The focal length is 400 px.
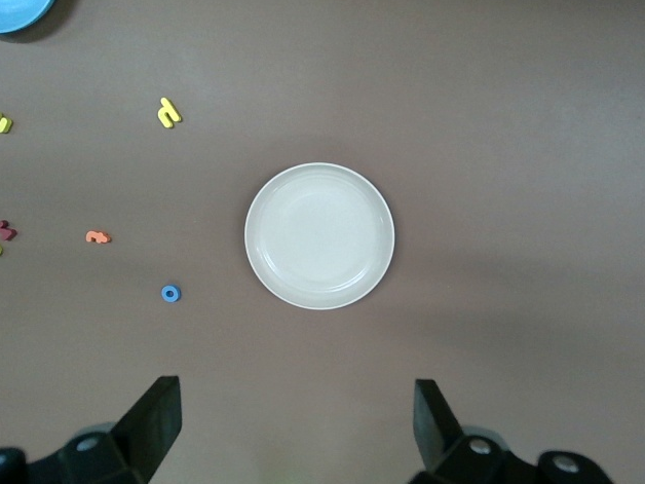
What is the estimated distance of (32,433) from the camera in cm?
65.7

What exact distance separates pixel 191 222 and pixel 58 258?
0.214 metres

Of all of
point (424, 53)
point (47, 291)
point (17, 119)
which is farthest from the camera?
point (47, 291)

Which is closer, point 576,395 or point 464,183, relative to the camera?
point 464,183

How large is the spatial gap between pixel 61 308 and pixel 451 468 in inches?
26.24

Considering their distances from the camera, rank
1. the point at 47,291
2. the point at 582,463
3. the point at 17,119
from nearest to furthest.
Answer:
1. the point at 582,463
2. the point at 17,119
3. the point at 47,291

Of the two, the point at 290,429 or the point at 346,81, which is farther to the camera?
the point at 290,429

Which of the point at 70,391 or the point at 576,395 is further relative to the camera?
the point at 70,391

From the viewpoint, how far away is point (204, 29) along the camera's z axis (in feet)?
1.651

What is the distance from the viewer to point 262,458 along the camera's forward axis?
636 millimetres

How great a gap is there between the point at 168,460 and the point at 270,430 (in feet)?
0.606

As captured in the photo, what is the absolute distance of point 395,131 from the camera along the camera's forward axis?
1.681ft

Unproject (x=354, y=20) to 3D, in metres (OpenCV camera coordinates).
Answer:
(0.040, -0.274, 0.488)

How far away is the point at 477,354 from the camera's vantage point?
0.570 metres

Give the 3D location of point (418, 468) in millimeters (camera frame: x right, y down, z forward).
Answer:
(151, 356, 619)

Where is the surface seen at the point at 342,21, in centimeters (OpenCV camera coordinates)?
(2.5, -27.3, 48.9)

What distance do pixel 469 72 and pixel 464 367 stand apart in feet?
1.327

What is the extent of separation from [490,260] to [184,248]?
0.428 meters

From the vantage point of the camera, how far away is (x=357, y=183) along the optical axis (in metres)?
0.513

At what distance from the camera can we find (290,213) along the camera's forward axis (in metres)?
0.539

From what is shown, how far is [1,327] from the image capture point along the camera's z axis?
0.617 meters

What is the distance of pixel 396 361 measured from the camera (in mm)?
581

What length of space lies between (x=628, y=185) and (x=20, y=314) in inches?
34.93
